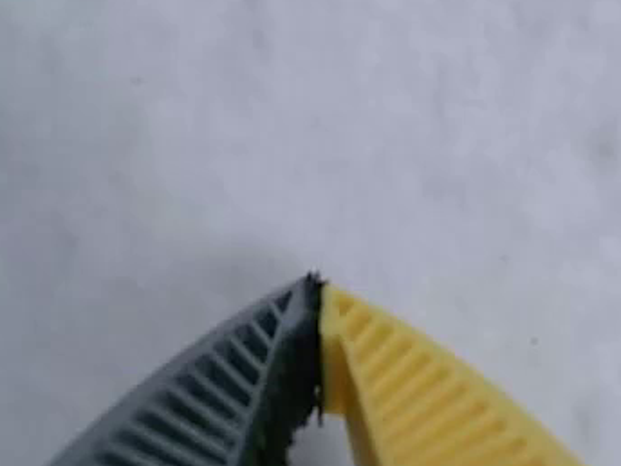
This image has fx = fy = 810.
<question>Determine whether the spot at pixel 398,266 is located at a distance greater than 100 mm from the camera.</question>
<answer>Yes</answer>
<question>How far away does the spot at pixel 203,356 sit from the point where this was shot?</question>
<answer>~10.9 cm</answer>
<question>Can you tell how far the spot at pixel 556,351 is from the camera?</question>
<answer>~12.9 cm</answer>
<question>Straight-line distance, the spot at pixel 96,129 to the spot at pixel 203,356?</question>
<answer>~6.6 cm</answer>
